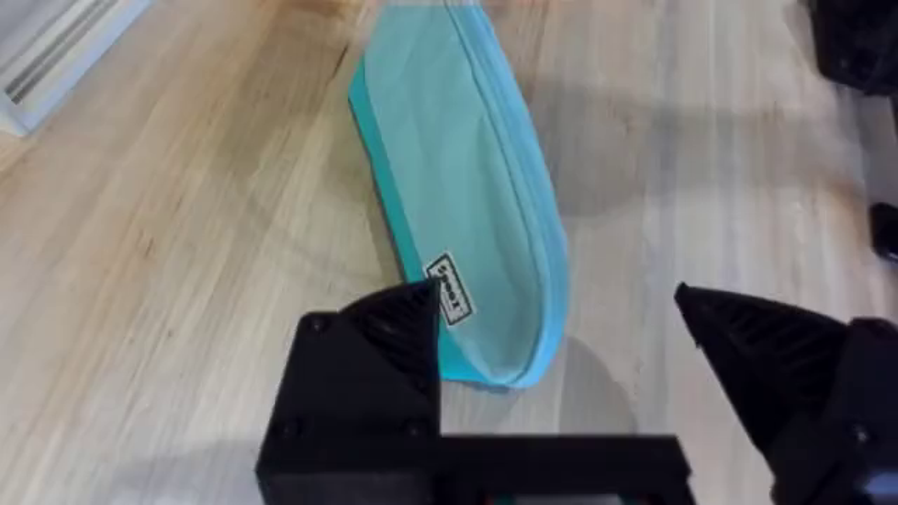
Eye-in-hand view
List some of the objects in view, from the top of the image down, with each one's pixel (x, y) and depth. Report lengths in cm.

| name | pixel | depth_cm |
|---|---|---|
| white frame | [38, 79] | 29.8 |
| light blue pencil case | [462, 177] | 23.0 |
| black plastic object | [883, 218] | 38.3 |
| black plastic object | [355, 420] | 8.4 |

